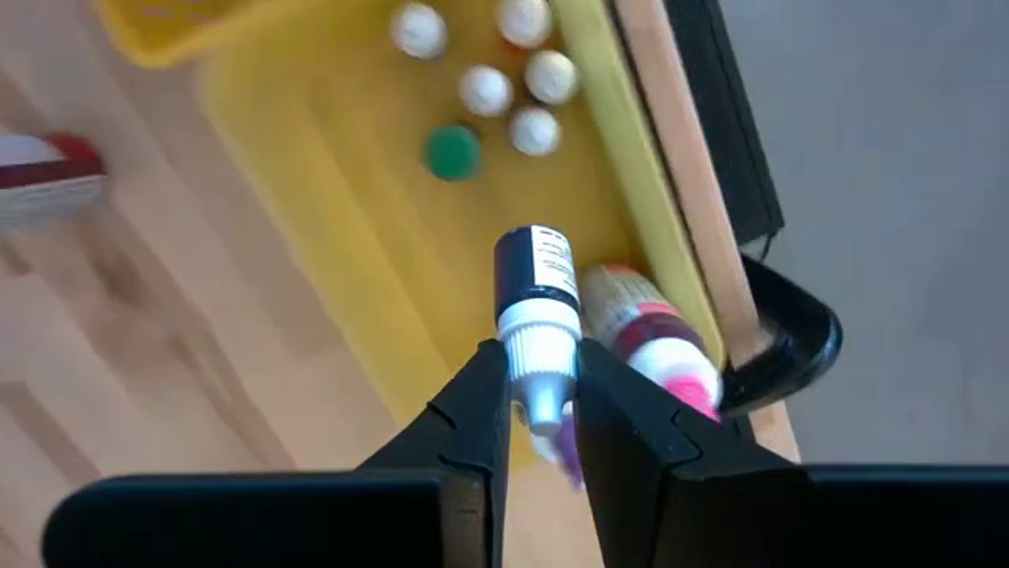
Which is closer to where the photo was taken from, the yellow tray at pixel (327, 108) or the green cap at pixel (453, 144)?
the green cap
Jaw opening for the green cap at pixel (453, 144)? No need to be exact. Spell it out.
two centimetres
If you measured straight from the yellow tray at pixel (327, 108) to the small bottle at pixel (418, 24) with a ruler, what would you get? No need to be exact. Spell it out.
seven centimetres
